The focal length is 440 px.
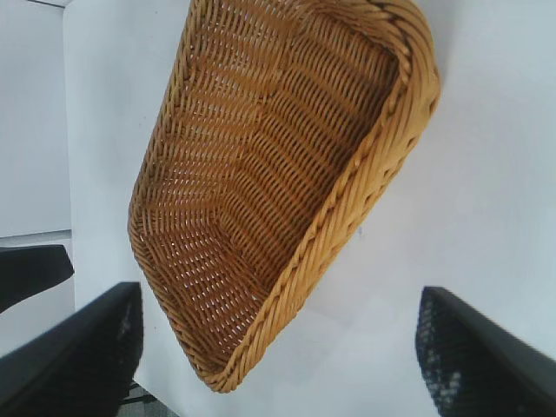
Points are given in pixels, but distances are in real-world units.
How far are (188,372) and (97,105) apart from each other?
369 millimetres

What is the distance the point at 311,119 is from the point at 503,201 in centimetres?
14.8

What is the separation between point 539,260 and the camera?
24.1 centimetres

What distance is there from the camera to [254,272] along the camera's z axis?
1.267 ft

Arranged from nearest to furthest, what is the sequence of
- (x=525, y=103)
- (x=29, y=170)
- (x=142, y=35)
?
(x=525, y=103), (x=142, y=35), (x=29, y=170)

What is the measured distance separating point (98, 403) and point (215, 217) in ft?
1.068

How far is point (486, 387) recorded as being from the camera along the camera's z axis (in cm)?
8.8

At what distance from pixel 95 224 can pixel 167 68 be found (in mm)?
266

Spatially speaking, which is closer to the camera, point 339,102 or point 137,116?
point 339,102

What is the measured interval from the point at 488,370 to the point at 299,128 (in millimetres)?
277

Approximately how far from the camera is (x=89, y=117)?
63.0cm

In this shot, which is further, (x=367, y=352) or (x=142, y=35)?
(x=142, y=35)

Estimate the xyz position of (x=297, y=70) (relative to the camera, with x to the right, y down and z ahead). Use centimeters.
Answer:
(1.3, -9.9, 34.6)

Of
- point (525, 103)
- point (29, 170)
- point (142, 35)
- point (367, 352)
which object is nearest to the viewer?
point (525, 103)

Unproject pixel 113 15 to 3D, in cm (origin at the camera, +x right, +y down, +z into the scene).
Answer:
(-21.2, -23.2, 56.9)

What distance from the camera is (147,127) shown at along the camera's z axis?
1.701 ft

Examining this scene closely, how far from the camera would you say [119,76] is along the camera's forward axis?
56.1 cm

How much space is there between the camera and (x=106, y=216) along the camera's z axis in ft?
1.976

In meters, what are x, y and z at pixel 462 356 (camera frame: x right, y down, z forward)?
(0.039, 0.034, 0.097)

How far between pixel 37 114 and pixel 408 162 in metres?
0.600

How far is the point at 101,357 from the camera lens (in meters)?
0.096

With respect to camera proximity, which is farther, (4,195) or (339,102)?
(4,195)

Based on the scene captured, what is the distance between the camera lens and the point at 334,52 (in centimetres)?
32.2
